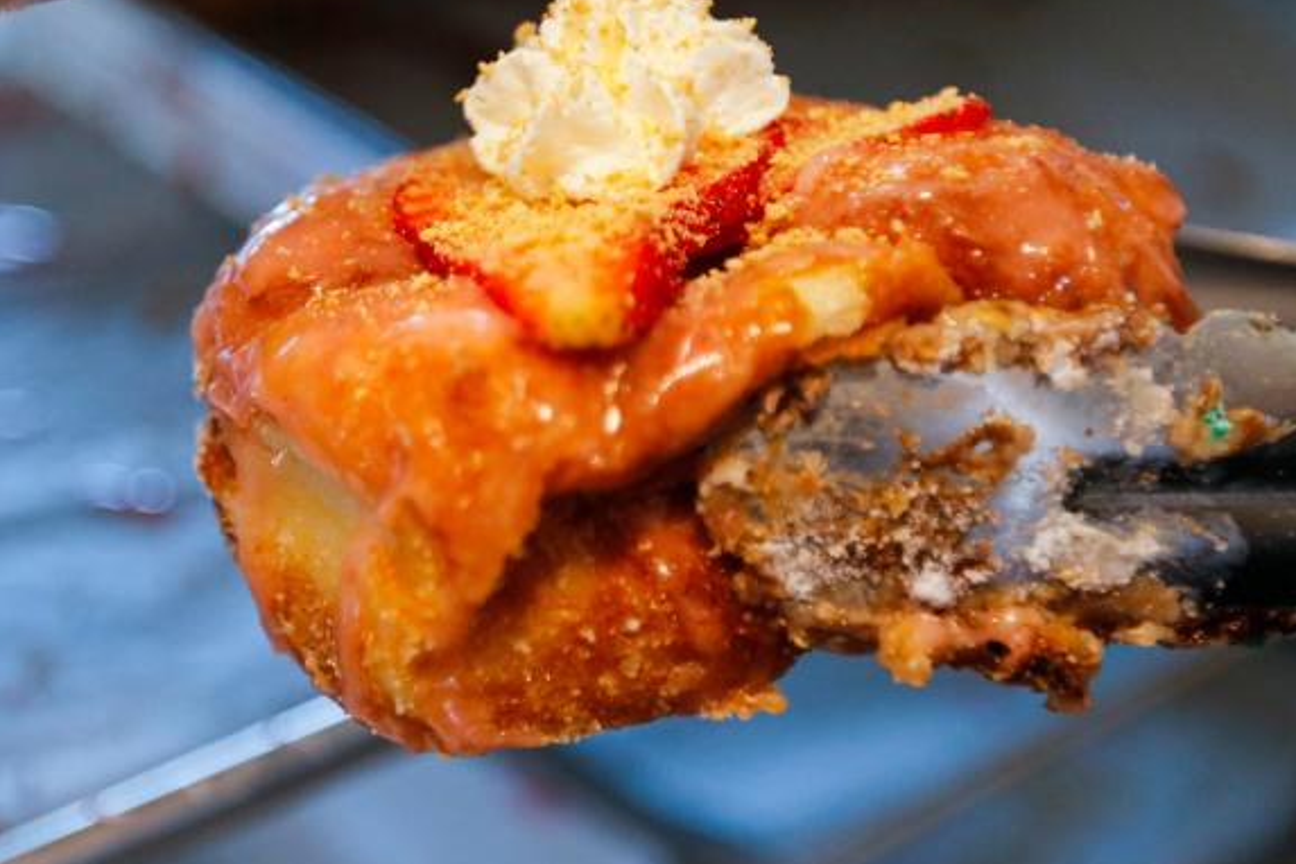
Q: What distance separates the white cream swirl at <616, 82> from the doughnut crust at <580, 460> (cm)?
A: 4.5 cm
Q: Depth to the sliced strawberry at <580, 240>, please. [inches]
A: 9.8 in
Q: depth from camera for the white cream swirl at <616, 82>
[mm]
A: 269 mm
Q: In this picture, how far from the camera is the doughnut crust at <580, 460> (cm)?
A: 24.1 cm
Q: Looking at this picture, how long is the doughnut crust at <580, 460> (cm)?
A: 9.1 cm
